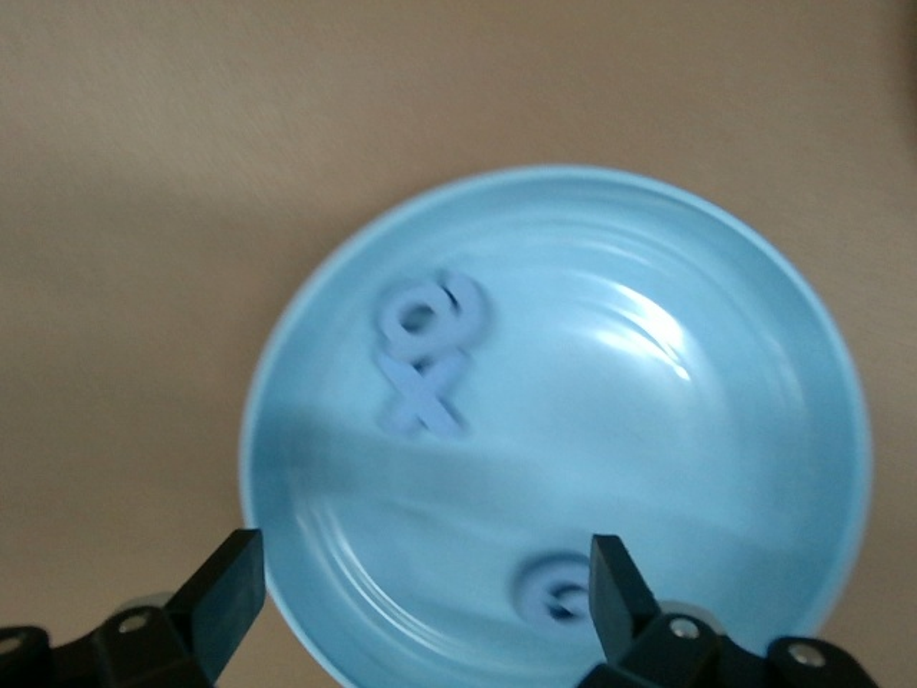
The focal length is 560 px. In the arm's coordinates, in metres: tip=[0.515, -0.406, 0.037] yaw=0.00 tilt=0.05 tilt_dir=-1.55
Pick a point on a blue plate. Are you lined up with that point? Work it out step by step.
Blue plate: at (549, 357)
Spot straight below the gripper: (434, 507)
Gap right in the image: about 0.042 m
Gap up in the image: about 0.054 m
Image right, in the arm's axes = (cos(yaw), sin(yaw)) = (cos(0.00), sin(0.00)) = (1.000, 0.000)
Image up, in the arm's axes = (-sin(yaw), cos(yaw)) = (0.000, 1.000)
Move = gap right * image right + gap up * image up = 0.042 * (1.000, 0.000) + 0.054 * (0.000, 1.000) = (0.042, 0.054) m
Goal = tip + move = (0.515, -0.406) + (0.042, 0.054) = (0.557, -0.352) m
Length of the move = sqrt(0.042^2 + 0.054^2) = 0.068 m
Lined up (within 0.02 m)? 0.068 >= 0.02, so no
